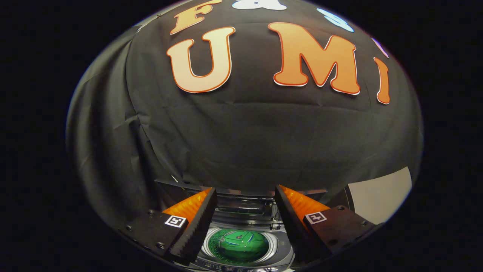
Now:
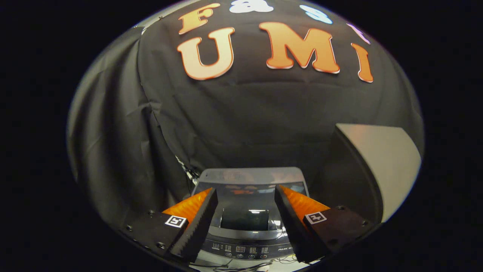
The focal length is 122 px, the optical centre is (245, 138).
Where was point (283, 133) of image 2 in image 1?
[283, 159]
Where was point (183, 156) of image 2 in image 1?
[175, 172]
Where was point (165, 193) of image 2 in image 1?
[159, 203]
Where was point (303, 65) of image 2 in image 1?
[319, 84]
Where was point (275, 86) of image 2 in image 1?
[282, 107]
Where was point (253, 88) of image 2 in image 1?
[254, 108]
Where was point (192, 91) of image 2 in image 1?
[183, 105]
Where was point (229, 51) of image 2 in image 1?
[226, 58]
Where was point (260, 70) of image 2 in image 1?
[265, 86]
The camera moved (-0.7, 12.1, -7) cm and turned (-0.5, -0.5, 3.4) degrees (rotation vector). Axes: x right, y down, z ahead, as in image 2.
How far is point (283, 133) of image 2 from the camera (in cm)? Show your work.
Same point in image 1: (283, 159)
Lens distortion: too large to triangulate
Estimated depth ~ 58.7 cm
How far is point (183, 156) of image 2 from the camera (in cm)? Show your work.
Same point in image 1: (175, 172)
Lens distortion: too large to triangulate
Estimated depth ~ 74.6 cm
